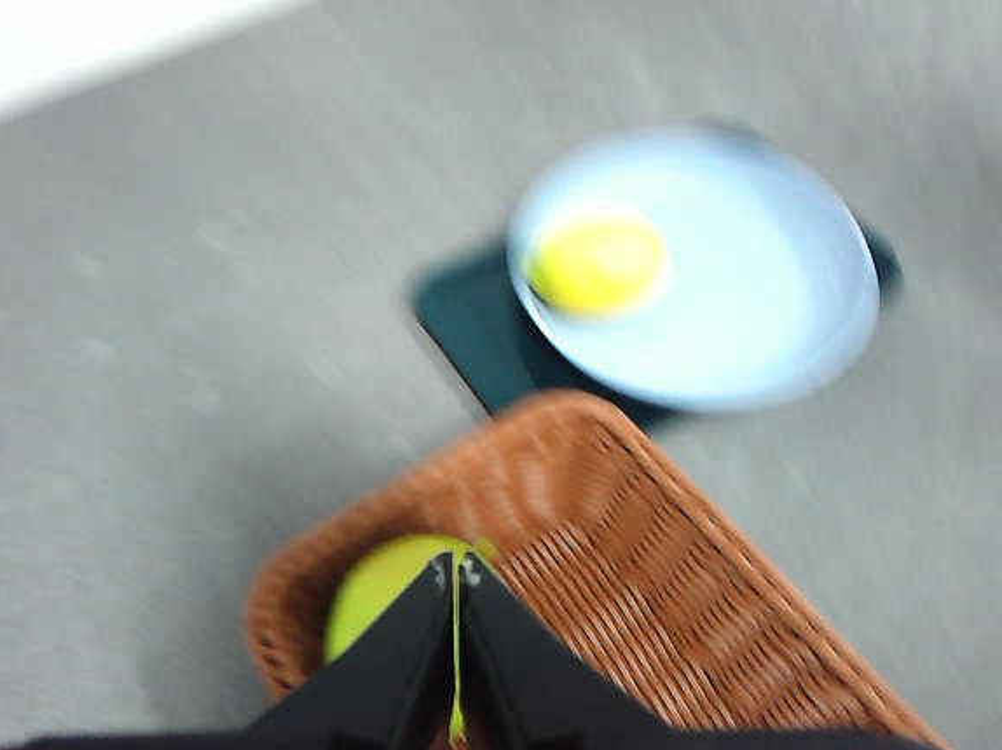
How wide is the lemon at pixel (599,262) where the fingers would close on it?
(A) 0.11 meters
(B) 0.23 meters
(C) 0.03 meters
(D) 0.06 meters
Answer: D
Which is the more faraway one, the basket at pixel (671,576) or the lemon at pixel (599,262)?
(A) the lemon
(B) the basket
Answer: A
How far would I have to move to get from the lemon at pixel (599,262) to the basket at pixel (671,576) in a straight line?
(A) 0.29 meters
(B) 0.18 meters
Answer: B
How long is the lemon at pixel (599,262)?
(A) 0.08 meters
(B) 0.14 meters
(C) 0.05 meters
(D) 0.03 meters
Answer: A
